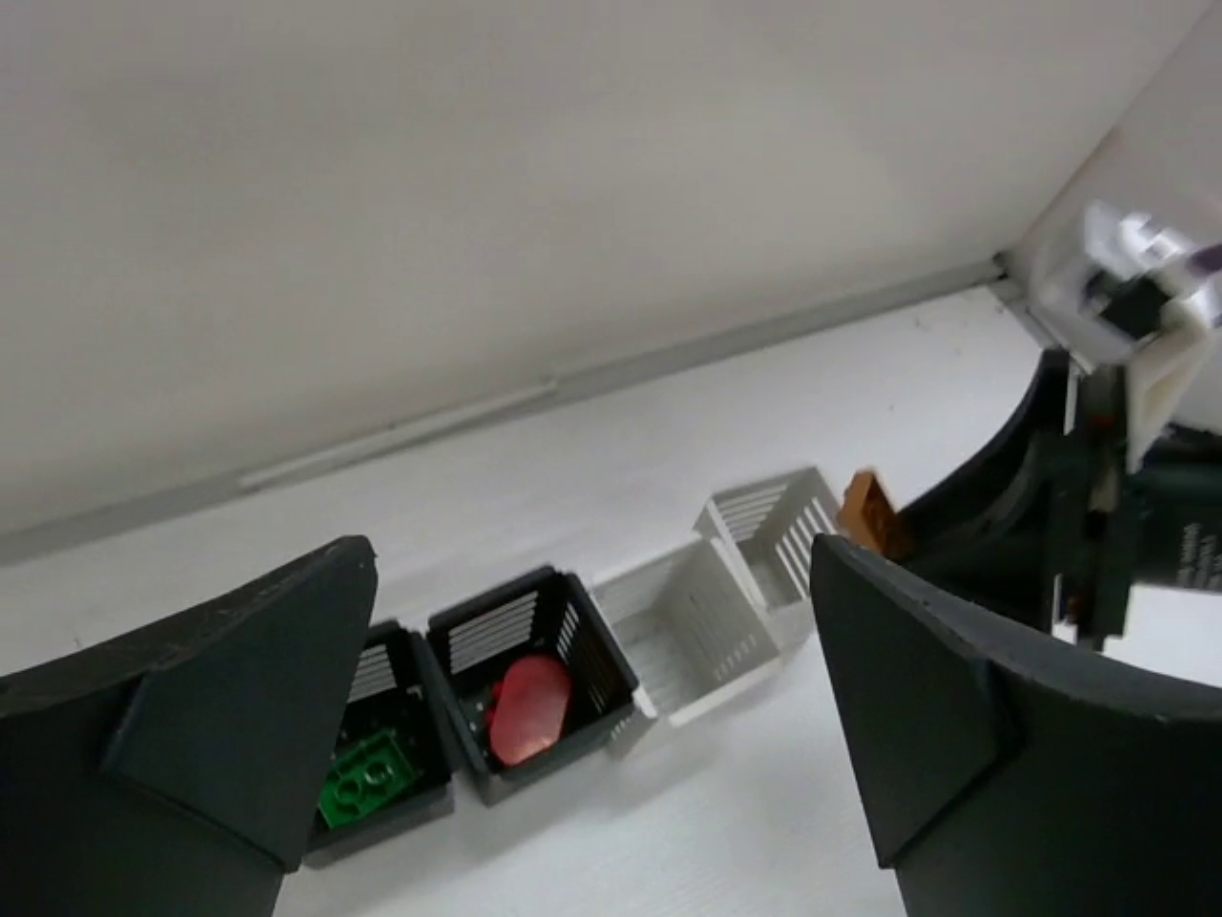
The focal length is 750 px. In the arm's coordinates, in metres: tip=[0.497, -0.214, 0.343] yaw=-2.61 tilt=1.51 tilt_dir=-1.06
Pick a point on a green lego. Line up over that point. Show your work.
Green lego: at (371, 772)
Spot straight below the gripper: (503, 834)
Gap right in the image ≈ -0.074 m
Gap up in the image ≈ 0.027 m
Image right, in the arm's axes = (cos(yaw), sin(yaw)) = (cos(-2.61), sin(-2.61)) = (-0.862, -0.507)
Image up, in the arm's axes = (-sin(yaw), cos(yaw)) = (0.507, -0.862)
Move = gap right × image right + gap up × image up = -0.074 × (-0.862, -0.507) + 0.027 × (0.507, -0.862) = (0.077, 0.014) m
Target = tip + move = (0.497, -0.214) + (0.077, 0.014) = (0.574, -0.200) m
Length of the move = √(0.077² + 0.014²) = 0.078 m
Already lined up (within 0.02 m)? 0.078 ≥ 0.02, so no
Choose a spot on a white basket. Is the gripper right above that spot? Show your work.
White basket: at (680, 612)
Spot straight below the gripper: (503, 834)
Gap right in the image ≈ 0.100 m
Gap up in the image ≈ 0.127 m
Image right, in the arm's axes = (cos(yaw), sin(yaw)) = (cos(-2.61), sin(-2.61)) = (-0.862, -0.507)
Image up, in the arm's axes = (-sin(yaw), cos(yaw)) = (0.507, -0.862)
Move = gap right × image right + gap up × image up = 0.100 × (-0.862, -0.507) + 0.127 × (0.507, -0.862) = (-0.022, -0.160) m
Target = tip + move = (0.497, -0.214) + (-0.022, -0.160) = (0.475, -0.374) m
Length of the move = √((-0.022)² + (-0.160)²) = 0.162 m
Lined up (within 0.02 m)? 0.162 ≥ 0.02, so no
